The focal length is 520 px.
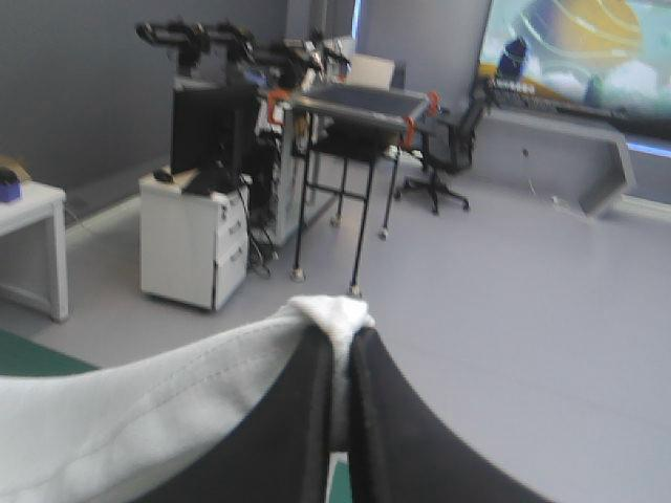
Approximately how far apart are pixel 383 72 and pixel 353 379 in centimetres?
398.6

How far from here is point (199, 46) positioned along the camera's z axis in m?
2.42

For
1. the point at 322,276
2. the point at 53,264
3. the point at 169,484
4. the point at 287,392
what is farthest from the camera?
the point at 322,276

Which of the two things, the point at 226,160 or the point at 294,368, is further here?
the point at 226,160

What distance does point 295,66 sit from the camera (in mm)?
2474

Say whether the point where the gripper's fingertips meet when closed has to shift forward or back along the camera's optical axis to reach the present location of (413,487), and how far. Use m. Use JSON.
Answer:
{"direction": "back", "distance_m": 0.060}

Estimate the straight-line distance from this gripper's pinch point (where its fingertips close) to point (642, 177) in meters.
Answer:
4.80

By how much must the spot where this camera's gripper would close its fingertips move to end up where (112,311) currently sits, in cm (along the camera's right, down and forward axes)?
(-94.1, 32.7, 209.3)

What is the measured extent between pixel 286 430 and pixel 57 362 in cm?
107.0

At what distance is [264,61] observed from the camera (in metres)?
2.48

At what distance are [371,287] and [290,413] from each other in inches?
106.69

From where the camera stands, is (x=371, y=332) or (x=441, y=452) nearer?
(x=441, y=452)

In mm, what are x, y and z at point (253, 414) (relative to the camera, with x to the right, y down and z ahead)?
(-13, 29, 82)

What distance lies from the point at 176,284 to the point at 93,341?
1.311ft

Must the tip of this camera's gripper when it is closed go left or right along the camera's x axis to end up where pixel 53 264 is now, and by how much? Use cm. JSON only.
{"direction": "left", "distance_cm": 108.3}

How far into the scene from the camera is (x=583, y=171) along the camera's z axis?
431.0 cm

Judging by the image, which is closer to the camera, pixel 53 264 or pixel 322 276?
pixel 53 264

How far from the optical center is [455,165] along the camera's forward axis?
381.4 centimetres

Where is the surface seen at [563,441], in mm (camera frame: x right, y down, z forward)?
(852, 796, 1940)

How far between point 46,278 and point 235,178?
2.755 feet

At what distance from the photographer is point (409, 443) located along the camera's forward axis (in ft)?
0.24

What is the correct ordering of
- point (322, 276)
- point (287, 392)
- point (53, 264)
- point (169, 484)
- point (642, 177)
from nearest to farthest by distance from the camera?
1. point (169, 484)
2. point (287, 392)
3. point (53, 264)
4. point (322, 276)
5. point (642, 177)

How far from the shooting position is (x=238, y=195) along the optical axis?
2275 millimetres

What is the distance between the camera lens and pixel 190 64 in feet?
8.11

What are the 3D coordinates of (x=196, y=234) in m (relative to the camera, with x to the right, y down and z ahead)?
(-0.572, 0.029, 2.160)

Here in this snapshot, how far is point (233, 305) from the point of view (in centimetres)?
240.3
